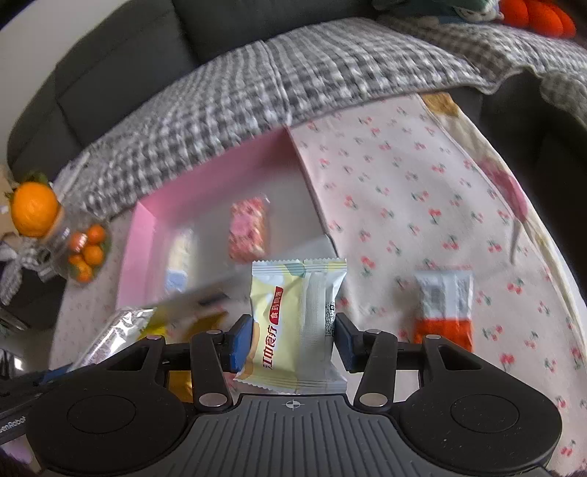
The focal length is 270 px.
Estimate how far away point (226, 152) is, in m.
0.335
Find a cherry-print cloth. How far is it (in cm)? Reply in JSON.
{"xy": [404, 176], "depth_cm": 27.2}
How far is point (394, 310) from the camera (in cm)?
20.6
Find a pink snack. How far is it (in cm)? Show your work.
Pixel: (248, 229)
Opposite edges: (229, 228), (268, 230)
Apparent size = sqrt((268 - 229)^2 + (230 - 228)^2) = 39 px
Actual size: about 4.0 cm
Depth = focal length * actual size / apparent size = 270 * 4.0 / 39 = 27.7 cm
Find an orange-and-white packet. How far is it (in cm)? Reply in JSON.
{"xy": [444, 308], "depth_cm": 17.9}
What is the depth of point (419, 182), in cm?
26.2
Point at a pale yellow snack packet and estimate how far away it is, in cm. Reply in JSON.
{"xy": [297, 323], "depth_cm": 12.8}
